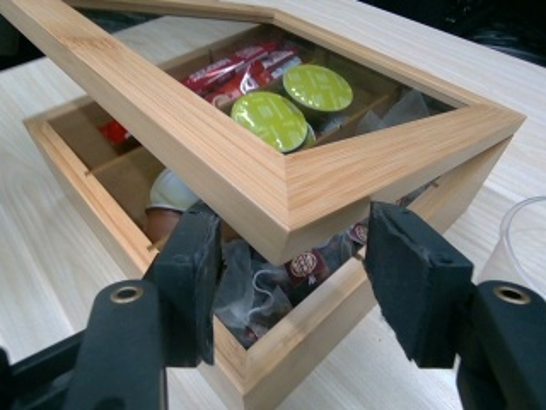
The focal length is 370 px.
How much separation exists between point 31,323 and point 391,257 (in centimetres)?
23.6

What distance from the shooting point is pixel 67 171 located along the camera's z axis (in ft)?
0.69

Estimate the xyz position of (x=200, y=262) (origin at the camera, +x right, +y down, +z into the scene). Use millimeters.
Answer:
(-14, 11, 70)

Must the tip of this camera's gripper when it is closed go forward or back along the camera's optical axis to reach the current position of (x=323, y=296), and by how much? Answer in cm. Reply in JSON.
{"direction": "forward", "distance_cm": 4.9}

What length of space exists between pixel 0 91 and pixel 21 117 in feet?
0.21

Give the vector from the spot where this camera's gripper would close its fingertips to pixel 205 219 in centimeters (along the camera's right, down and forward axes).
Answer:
(-2.1, -0.3, -2.7)

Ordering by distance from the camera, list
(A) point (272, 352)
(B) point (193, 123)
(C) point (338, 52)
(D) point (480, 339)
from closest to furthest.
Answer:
(D) point (480, 339) < (B) point (193, 123) < (A) point (272, 352) < (C) point (338, 52)

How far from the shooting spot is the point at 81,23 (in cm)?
17.1

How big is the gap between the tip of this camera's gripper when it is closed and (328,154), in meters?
0.03

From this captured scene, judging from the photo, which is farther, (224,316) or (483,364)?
(224,316)

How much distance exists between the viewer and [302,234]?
87 millimetres

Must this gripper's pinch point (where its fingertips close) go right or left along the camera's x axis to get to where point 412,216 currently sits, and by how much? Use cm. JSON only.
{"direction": "right", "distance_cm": 2.8}

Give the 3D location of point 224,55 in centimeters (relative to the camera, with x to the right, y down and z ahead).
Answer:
(-3.8, -11.6, 28.5)

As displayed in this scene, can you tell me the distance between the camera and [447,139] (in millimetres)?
176

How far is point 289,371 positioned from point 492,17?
2342 millimetres

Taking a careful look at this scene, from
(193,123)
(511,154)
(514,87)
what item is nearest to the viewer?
(193,123)

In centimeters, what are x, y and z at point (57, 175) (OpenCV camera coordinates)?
(-15.1, -2.1, 25.3)

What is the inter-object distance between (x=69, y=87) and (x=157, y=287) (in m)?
0.42

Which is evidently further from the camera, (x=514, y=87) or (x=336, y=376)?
(x=514, y=87)

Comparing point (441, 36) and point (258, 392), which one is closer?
point (258, 392)

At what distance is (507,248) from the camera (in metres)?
0.16

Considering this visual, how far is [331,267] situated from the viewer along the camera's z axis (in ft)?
0.63

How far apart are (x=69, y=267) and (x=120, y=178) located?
83mm

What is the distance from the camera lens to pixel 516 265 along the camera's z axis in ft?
0.50

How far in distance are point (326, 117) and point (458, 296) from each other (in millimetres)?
209

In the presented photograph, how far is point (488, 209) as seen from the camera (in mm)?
298

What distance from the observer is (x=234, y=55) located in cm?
28.7
